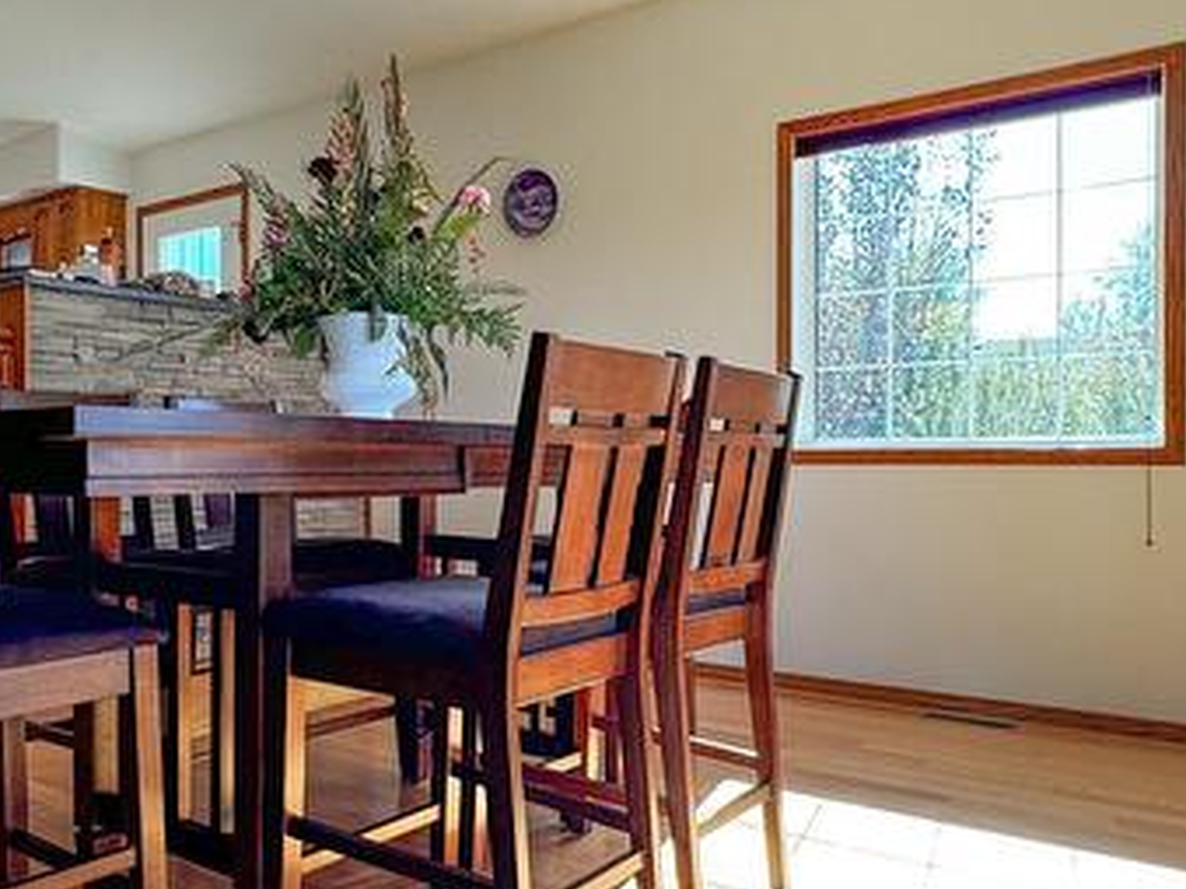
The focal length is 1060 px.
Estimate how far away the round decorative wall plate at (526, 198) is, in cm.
451.2
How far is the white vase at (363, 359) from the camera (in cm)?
205.1
